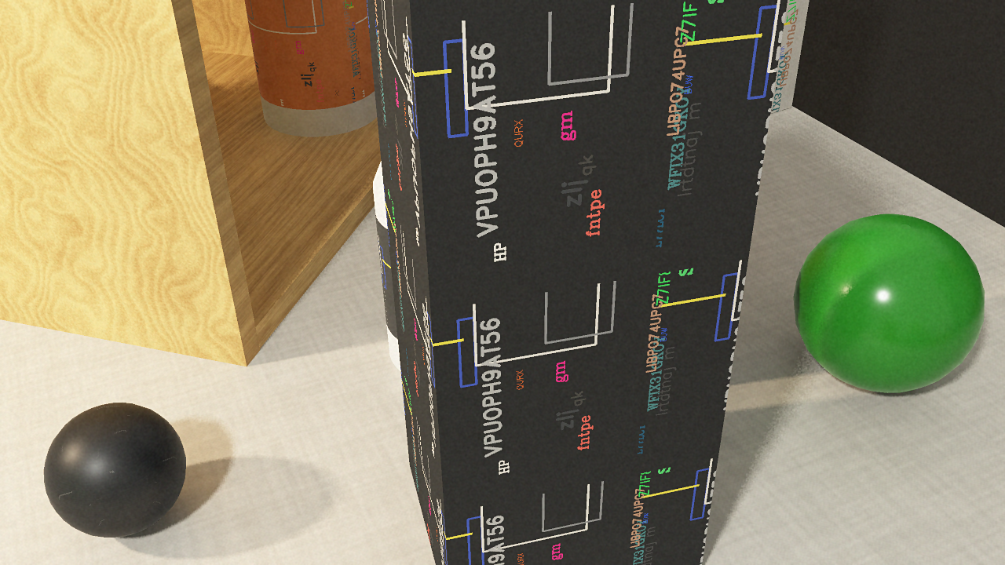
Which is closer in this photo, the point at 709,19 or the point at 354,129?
the point at 709,19

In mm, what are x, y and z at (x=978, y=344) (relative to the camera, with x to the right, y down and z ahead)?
(180, 23, 373)

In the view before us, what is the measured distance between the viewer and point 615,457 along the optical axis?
0.25 metres

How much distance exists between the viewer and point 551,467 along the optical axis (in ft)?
0.81

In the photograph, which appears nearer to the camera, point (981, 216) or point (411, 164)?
point (411, 164)

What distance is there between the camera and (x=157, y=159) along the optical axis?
0.32m

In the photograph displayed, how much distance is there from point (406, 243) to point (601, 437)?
6.8 cm

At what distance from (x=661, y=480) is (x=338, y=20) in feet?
1.00

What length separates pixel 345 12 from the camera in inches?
18.72

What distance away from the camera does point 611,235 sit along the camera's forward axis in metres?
0.21

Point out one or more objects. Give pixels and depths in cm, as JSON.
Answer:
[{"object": "ball", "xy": [115, 470], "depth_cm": 27.8}]

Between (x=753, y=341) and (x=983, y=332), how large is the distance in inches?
3.51

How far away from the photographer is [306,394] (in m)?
0.35

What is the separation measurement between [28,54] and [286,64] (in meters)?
0.18

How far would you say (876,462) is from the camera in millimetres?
322

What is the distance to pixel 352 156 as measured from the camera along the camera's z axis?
485 mm

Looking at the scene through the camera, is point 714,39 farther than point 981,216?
No

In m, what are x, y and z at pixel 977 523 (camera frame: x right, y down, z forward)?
(0.144, 0.073, 0.300)
